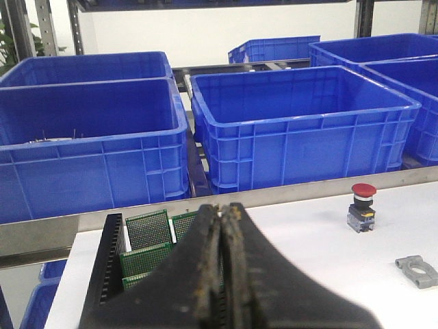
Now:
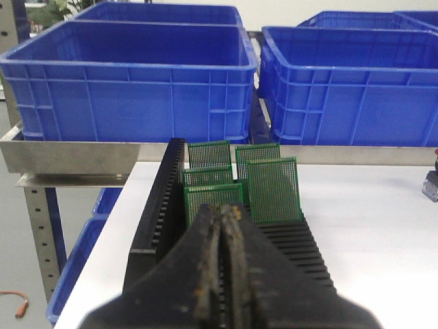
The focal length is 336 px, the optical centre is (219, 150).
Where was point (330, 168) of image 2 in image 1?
[268, 208]
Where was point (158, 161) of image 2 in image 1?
[99, 229]
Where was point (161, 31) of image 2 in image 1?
[90, 89]
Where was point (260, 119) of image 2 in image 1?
[199, 168]
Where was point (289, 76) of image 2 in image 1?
[217, 133]
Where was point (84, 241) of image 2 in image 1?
[33, 311]
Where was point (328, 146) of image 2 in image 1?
[263, 188]
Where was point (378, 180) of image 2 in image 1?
[310, 215]
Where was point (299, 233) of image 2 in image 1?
hidden
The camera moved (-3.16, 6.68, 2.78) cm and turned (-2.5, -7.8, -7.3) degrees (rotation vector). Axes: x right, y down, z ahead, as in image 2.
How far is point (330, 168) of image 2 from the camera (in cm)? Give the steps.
Match in image 1: (268, 208)
Lens distortion: small
With the camera's turn undone = (268, 208) rotated by (2.5, 7.8, 7.3) degrees = (308, 203)
Parallax in y = 203 - 168 = 35 px
Pixels from centre = 203 - 150 = 53 px
Depth = (focal length × move down - pixels from centre × move ahead) / parallax = (336 × 6.68 - 53 × 2.78) / 35 = (2244.48 - 147.34) / 35 = 2097.14 / 35 = 59.9 cm
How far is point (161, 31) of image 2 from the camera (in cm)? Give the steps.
Match in image 1: (90, 89)
Lens distortion: small
With the camera's turn undone = (90, 89) rotated by (2.5, 7.8, 7.3) degrees = (148, 64)
Parallax in y = 64 - 31 = 33 px
Pixels from centre = 64 - 150 = -86 px
Depth = (focal length × move down - pixels from centre × move ahead) / parallax = (336 × 6.68 - (-86) × 2.78) / 33 = (2244.48 - (-239.08)) / 33 = 2483.56 / 33 = 75.3 cm
